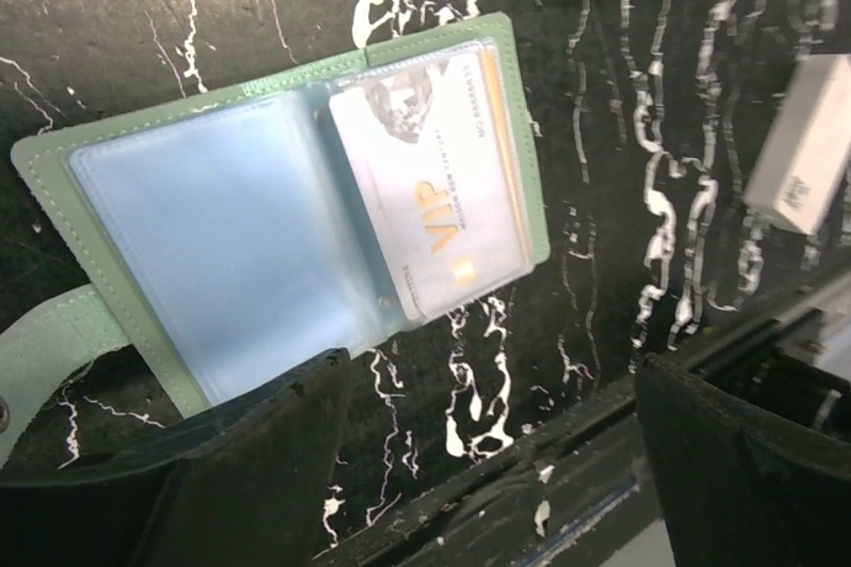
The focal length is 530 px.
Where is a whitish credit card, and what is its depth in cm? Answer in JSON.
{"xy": [419, 122], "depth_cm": 18.0}
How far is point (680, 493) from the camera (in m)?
0.115
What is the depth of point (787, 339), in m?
0.457
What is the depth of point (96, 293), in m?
0.152
